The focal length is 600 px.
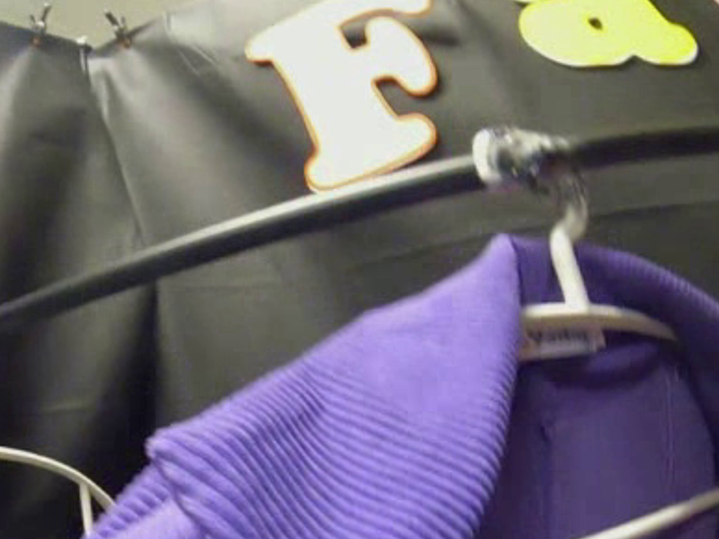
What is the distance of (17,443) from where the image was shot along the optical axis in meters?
0.43

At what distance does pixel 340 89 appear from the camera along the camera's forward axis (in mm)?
703

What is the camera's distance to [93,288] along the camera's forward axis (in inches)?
10.45

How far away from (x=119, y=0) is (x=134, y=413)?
91.2 centimetres

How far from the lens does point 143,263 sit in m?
0.26

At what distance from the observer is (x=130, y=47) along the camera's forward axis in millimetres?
902

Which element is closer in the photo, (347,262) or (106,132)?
(347,262)

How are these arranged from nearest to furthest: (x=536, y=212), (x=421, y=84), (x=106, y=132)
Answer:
(x=536, y=212) → (x=421, y=84) → (x=106, y=132)

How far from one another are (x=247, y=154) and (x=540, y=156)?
1.800 feet

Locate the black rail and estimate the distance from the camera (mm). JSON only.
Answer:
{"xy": [238, 232], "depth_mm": 257}

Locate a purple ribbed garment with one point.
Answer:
(349, 501)

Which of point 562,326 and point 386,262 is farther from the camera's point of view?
point 386,262

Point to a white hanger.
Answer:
(580, 325)

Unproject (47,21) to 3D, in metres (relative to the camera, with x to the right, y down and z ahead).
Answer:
(-0.465, -0.536, 0.868)

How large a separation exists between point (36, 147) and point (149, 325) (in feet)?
0.99

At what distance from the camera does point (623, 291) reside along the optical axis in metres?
0.22

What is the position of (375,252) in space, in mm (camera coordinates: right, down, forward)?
(17, -20, 623)

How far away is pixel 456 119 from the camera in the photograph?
0.64m

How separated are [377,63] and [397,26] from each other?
6.9cm

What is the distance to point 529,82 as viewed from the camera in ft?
2.02
